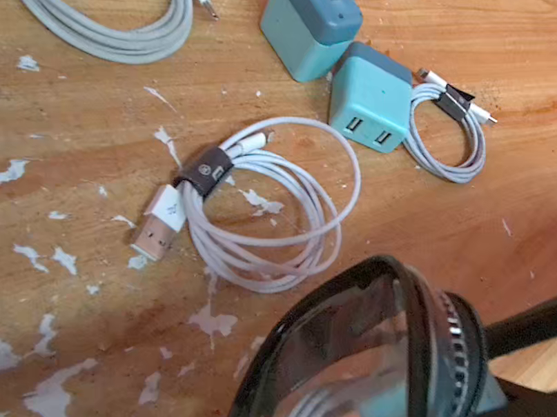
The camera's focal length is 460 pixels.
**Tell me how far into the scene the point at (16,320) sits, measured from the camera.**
179 mm

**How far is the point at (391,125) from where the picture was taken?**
245 mm

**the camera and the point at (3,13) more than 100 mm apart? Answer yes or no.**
Yes

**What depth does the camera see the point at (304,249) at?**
223 mm

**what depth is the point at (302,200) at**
228 mm

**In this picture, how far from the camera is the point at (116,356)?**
183 mm

